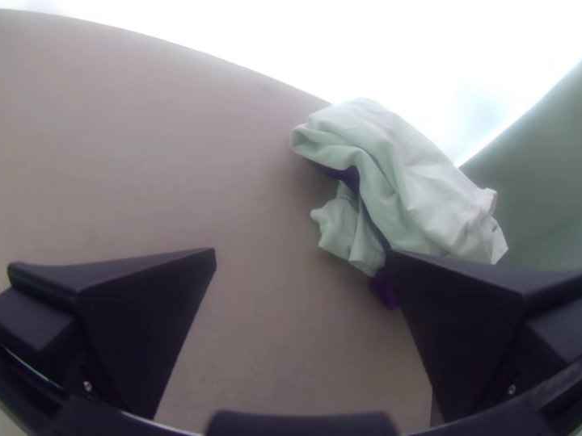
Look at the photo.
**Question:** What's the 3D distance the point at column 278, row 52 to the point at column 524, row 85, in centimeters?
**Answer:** 62.7

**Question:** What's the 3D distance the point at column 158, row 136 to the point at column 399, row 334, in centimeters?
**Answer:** 40.1

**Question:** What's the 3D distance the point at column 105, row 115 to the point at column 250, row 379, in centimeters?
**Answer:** 35.4

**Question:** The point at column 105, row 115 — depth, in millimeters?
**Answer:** 285

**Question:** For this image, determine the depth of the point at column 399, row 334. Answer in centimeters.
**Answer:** 32.6

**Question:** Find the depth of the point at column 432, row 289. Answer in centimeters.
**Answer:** 7.4

